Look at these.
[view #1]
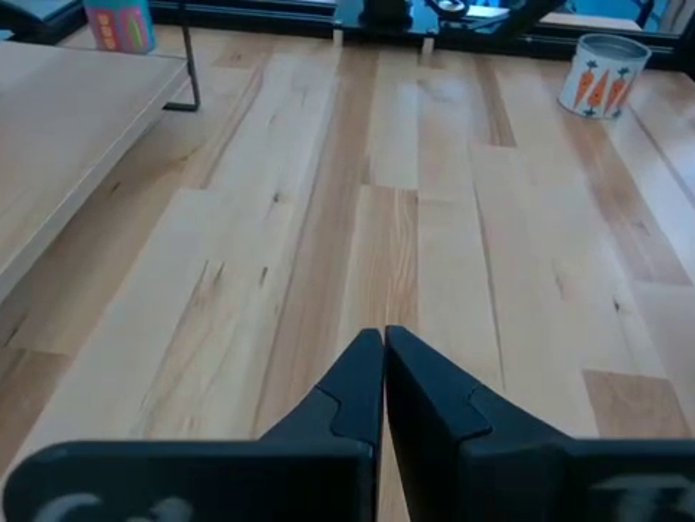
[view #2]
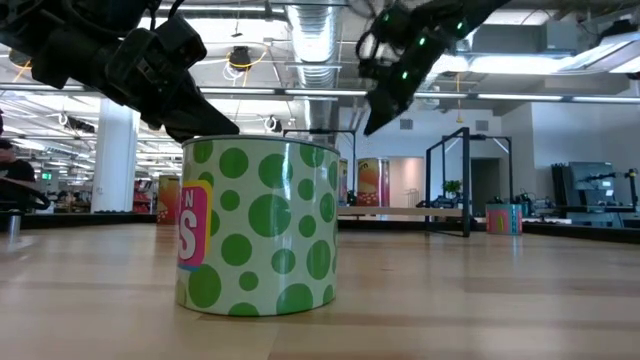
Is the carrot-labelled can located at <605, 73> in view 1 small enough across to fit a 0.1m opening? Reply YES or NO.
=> YES
